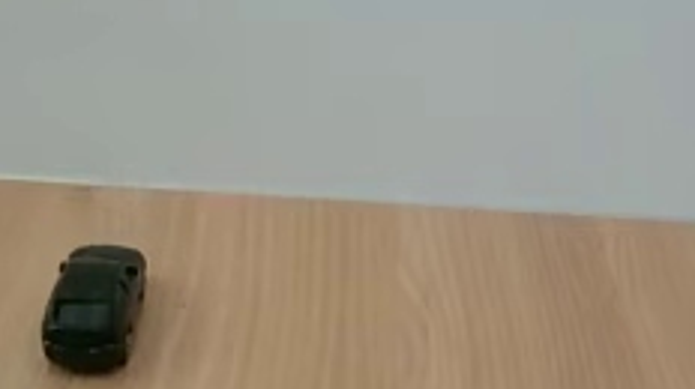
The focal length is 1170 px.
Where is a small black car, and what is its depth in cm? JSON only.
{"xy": [94, 306], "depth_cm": 37.6}
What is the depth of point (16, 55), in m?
0.458
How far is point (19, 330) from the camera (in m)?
0.396
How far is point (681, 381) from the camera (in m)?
0.393
